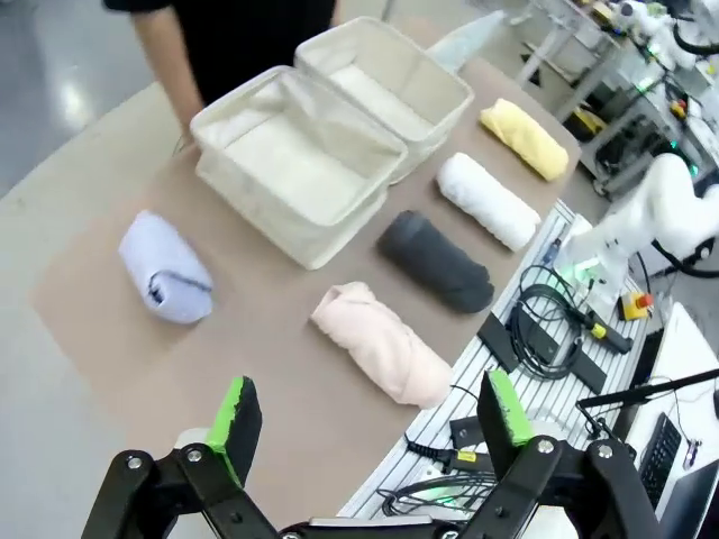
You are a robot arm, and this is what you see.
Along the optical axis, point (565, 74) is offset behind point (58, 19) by 71.7 centimetres.
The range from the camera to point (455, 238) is 73.9 centimetres.
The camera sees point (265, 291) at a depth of 61.1 centimetres.
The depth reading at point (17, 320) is 117.8 centimetres.
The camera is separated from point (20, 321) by 118.3 centimetres.
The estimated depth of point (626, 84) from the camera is 151.6 centimetres.
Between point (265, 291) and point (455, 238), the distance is 35.9 centimetres.
